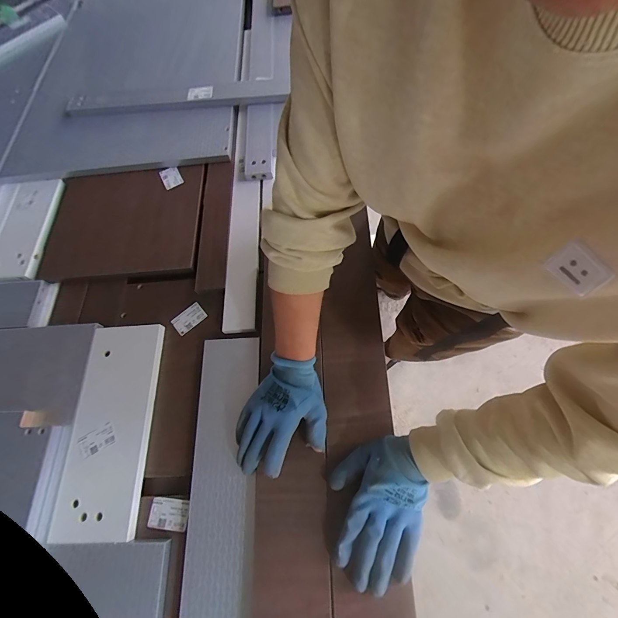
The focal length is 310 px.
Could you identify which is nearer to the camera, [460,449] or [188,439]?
[460,449]

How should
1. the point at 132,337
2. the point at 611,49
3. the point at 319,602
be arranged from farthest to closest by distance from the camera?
the point at 132,337 > the point at 319,602 > the point at 611,49

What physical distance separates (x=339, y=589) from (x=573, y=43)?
1.753 ft

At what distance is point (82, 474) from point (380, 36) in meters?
0.661

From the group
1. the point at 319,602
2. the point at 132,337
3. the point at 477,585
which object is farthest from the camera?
the point at 477,585

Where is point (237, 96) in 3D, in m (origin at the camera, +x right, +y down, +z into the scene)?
(-0.179, -0.533, 0.790)

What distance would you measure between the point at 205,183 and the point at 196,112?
226mm

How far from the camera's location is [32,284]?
653 mm

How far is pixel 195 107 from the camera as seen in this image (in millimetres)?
792

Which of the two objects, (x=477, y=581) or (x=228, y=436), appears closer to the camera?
(x=228, y=436)

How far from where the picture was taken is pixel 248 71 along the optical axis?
84.1 cm

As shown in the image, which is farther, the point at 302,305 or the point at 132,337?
the point at 132,337

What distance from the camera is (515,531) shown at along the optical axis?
3.496ft

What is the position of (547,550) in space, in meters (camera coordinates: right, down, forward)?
(0.790, 0.802, 1.041)

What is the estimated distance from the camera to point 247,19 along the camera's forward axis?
0.988 meters

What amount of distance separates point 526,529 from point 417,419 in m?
0.472

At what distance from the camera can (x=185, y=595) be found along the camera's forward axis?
42.4 cm

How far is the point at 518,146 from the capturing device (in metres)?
0.181

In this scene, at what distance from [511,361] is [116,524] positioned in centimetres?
135.0

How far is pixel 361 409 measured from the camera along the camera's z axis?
0.475 metres

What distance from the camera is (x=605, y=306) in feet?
0.596

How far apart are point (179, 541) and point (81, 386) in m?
0.306

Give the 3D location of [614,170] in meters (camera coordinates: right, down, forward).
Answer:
(0.153, -0.070, 0.158)
